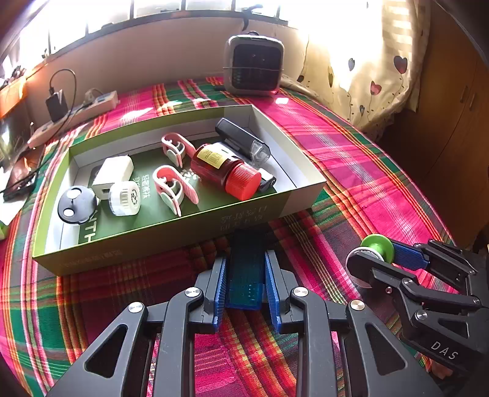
I'd like to know the width of the red-capped bottle. (Unit: mm)
Around 29 millimetres, I'd say.

Check which of the white charger at 118,168 and the green box is farther from the camera.
The white charger sits farther back.

Calculate the distance from the spool at 372,243 to the white charger at 118,168. (Unit: mm)
It's about 230 millimetres.

Could you figure out which of the small heater and the spool at 372,243 is farther away?
The small heater.

